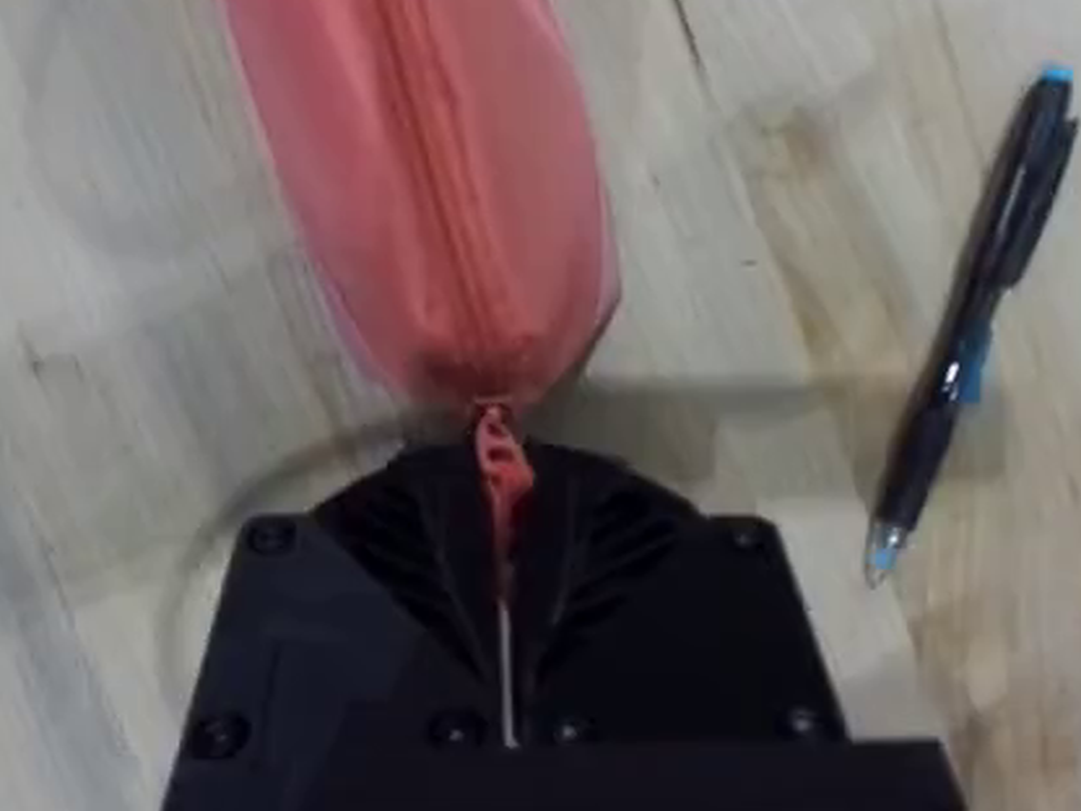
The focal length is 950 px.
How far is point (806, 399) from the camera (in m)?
0.270
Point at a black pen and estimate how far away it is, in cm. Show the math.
Pixel: (1030, 165)
Opposite edges: (875, 586), (1065, 69)
Size in pixels = √((1065 - 875)² + (586 - 69)²) = 551 px
Actual size ≈ 14.9 cm
Distance from the camera = focal length · actual size / size in pixels = 950 · 14.9 / 551 = 25.7 cm
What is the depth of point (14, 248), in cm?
27.8
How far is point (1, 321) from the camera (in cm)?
27.9
